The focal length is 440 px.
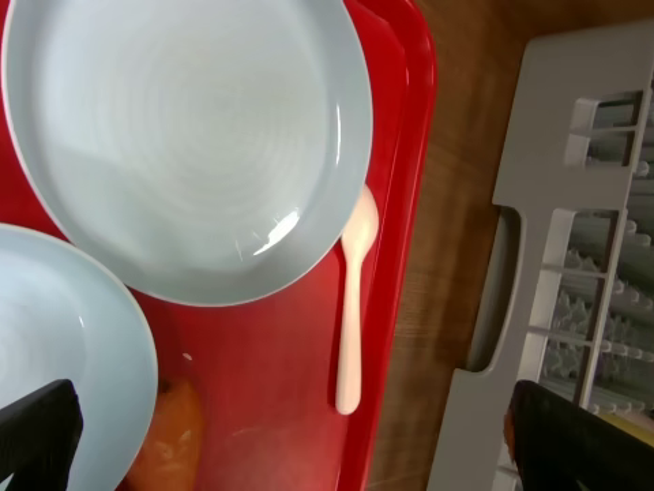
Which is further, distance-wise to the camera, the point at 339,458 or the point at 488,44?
the point at 488,44

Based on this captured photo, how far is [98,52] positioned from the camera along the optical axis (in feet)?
0.59

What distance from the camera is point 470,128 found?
0.38 meters

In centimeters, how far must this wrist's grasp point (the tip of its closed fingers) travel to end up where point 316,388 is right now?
20.1

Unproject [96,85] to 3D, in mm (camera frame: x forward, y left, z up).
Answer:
(181, 98, 68)

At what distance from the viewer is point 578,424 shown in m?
0.08

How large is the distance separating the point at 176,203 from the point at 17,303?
7.9cm

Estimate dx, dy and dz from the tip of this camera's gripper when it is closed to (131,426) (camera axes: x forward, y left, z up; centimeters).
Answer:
(7.0, 6.8, -3.6)

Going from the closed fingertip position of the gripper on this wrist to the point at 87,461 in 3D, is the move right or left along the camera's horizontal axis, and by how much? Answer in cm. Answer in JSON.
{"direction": "left", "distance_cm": 8.6}

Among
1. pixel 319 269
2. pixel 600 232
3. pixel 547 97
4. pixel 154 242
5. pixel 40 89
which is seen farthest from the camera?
pixel 547 97

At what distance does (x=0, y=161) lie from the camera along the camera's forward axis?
0.16 m

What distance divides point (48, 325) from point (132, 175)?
0.07 metres

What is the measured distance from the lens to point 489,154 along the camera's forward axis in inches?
15.91

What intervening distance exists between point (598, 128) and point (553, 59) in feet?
0.27

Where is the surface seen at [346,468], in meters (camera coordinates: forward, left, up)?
(0.309, -0.013, -0.156)

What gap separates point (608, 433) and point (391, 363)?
0.910 feet

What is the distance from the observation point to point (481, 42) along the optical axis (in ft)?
1.23

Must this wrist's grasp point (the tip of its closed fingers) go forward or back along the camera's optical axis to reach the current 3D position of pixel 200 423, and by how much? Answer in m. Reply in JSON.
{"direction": "forward", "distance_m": 0.101}

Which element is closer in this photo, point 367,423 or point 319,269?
point 319,269

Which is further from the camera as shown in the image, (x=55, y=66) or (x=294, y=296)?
(x=294, y=296)

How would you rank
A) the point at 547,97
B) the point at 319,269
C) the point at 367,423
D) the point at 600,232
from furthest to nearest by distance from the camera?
the point at 547,97, the point at 600,232, the point at 367,423, the point at 319,269

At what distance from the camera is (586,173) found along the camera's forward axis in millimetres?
364

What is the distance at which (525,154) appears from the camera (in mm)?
401

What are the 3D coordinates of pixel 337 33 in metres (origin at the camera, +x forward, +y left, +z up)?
(0.249, -0.005, 0.119)

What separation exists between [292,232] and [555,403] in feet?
0.61

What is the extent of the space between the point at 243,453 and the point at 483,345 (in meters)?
0.24

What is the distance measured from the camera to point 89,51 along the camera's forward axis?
177 millimetres
